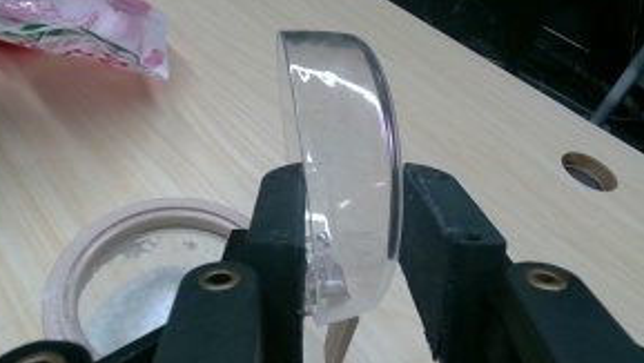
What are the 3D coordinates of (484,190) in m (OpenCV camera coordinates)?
(0.126, 0.007, 0.377)

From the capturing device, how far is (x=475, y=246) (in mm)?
75

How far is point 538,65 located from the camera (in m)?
1.947

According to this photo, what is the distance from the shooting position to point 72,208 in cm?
28.5

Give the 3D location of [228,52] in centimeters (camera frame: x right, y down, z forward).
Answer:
(-8.7, -12.0, 44.4)

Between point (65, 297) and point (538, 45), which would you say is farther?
point (538, 45)

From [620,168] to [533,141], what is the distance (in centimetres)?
8.2

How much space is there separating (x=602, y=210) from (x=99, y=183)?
1.233 ft

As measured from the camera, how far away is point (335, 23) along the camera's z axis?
53.2 cm

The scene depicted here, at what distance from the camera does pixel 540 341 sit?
2.34 inches

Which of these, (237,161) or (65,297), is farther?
(237,161)

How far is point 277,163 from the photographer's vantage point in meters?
0.349

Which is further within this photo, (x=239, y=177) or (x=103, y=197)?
(x=239, y=177)

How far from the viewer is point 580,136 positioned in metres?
0.466

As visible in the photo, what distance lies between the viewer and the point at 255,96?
403mm

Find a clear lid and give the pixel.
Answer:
(344, 183)

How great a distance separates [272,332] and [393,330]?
0.684 feet

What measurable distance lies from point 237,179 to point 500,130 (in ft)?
0.830
